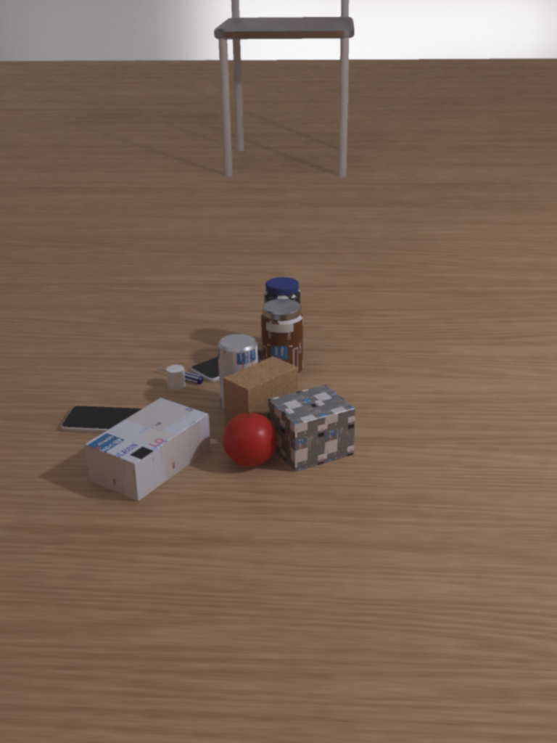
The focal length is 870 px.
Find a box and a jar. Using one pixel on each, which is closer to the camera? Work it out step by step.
Box: pixel (312, 427), depth ≈ 129.8 cm
Jar: pixel (283, 331), depth ≈ 154.9 cm
Comparison: 129.8 < 154.9
Answer: box
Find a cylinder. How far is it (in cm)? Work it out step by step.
Pixel: (175, 376)
Edges: (174, 365), (176, 388)
Span in the image = √((176 − 174)² + (388 − 365)²) = 23 px
Real span ≈ 4.3 cm
Depth = focal length × real span / span in the image = 870 × 4.3 / 23 = 162.7 cm
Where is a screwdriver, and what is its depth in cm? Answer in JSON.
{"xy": [191, 377], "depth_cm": 157.6}
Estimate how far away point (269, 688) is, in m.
0.94
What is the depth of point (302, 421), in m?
1.29
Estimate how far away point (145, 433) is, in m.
1.30
